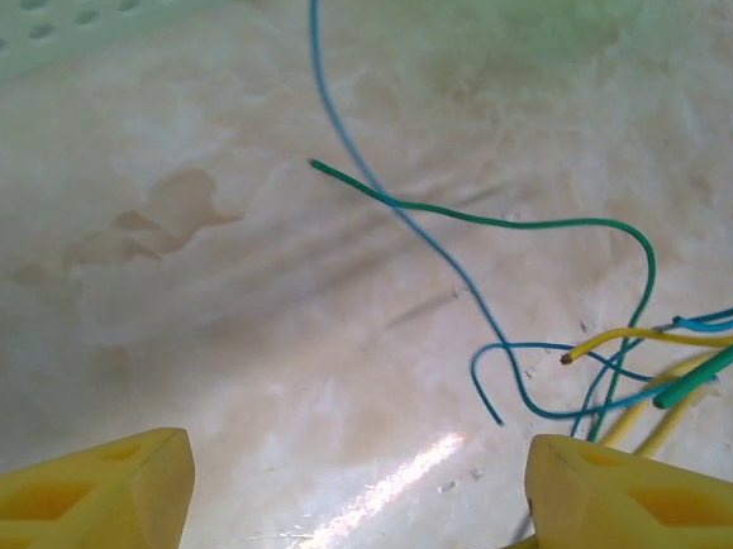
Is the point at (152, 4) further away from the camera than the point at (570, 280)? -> no
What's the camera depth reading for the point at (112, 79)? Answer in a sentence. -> It's 18.1 centimetres away.
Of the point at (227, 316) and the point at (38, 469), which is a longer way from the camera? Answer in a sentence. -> The point at (227, 316) is the more distant one.
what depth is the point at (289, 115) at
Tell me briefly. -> About 21.1 centimetres.
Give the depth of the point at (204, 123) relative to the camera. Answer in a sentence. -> The depth is 19.4 centimetres.
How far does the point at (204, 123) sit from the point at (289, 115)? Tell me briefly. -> roughly 3.6 centimetres
